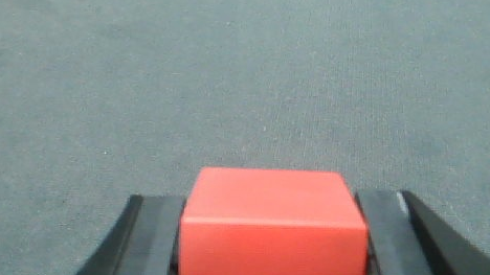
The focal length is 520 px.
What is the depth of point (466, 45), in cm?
57.8
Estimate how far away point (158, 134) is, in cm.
46.6
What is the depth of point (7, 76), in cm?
53.2
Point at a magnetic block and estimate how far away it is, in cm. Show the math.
Location: (274, 239)
Edges: (179, 261), (365, 261)
Span in the image = 365 - 179 = 186 px
Physical span: about 3.4 cm
Distance from the camera = focal length * physical span / span in the image = 520 * 3.4 / 186 = 9.5 cm
